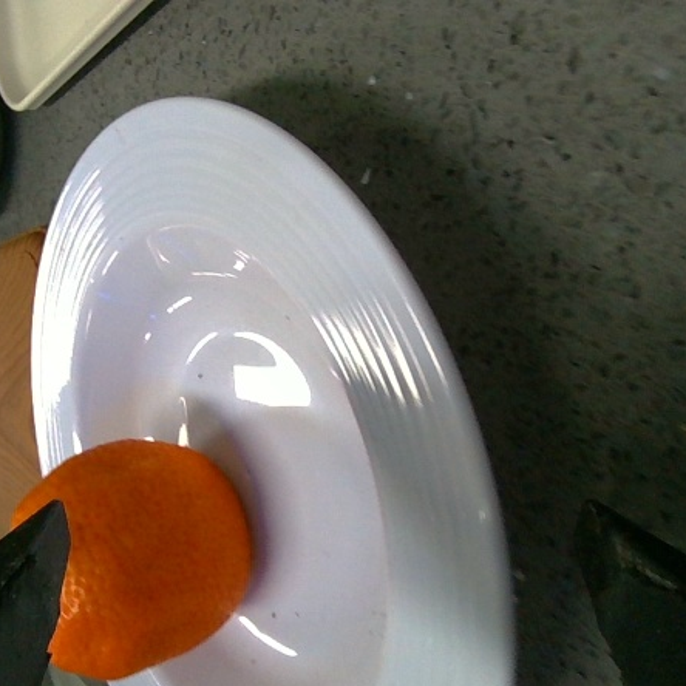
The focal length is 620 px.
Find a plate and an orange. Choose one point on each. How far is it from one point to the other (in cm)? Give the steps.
Plate: at (229, 309), depth ~ 18.9 cm
Orange: at (159, 536), depth ~ 17.3 cm
Offset across the image ~ 6.8 cm
Depth offset = 18.9 - 17.3 = 1.6 cm
Distance = sqrt(offset across the image**2 + depth offset**2) = sqrt(6.8**2 + 1.6**2) = 7.0 cm
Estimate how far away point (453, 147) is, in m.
0.13
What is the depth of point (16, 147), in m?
0.34
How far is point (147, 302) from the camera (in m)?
0.21
